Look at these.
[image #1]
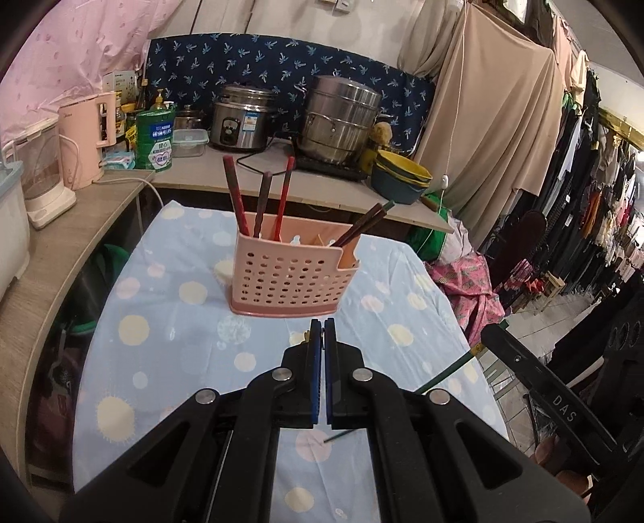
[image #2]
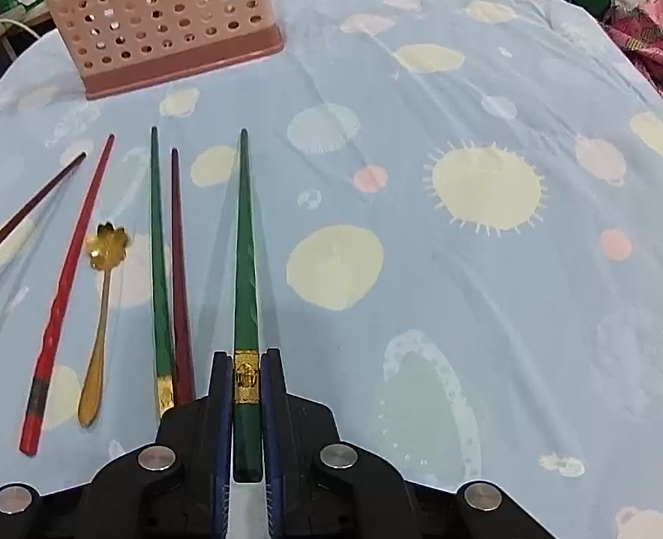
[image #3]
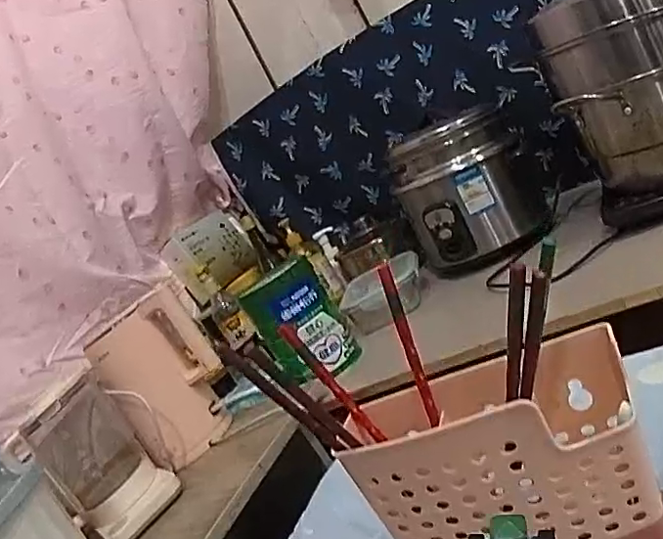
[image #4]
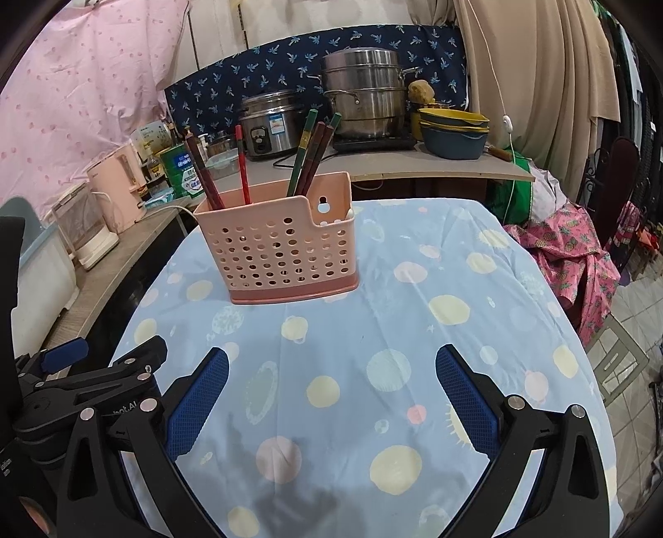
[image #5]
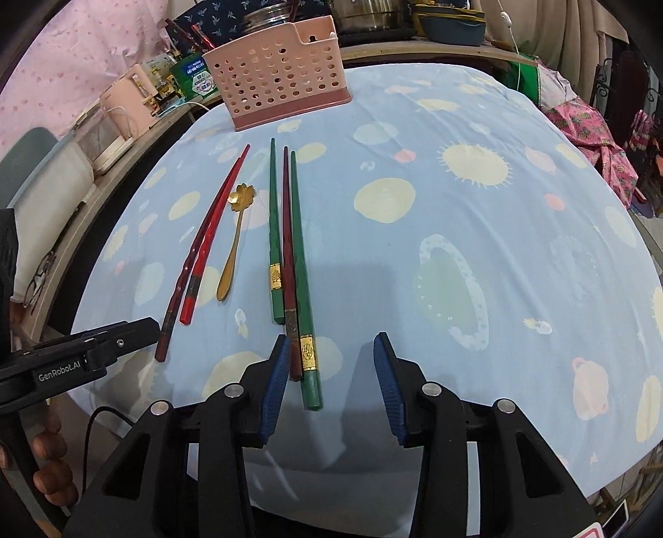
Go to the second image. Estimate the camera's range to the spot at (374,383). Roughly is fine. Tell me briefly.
7 in, roughly.

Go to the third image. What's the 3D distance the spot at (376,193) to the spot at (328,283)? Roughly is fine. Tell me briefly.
10 in

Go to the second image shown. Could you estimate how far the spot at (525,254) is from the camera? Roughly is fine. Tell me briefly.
8 in.

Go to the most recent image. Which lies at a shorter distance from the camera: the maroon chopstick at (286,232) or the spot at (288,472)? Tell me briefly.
The spot at (288,472) is nearer.

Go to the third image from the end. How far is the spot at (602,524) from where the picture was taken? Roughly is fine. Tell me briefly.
It's 13 in away.

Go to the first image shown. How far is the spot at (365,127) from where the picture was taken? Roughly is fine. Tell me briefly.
It's 31 in away.

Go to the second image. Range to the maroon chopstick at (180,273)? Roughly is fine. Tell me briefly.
It's about 9 in away.

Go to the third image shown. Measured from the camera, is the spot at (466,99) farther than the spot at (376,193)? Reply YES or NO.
NO

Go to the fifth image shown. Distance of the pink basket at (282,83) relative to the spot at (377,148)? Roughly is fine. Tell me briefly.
Around 8 in, point to point.

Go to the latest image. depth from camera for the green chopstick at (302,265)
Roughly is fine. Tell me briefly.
I'd say 6 in.

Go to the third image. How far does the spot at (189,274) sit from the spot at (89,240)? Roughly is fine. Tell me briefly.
Looks like 11 in.

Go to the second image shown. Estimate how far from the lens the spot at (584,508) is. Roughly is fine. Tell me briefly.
It's 6 in away.

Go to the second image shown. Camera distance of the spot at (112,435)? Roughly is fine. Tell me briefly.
It's about 7 in away.

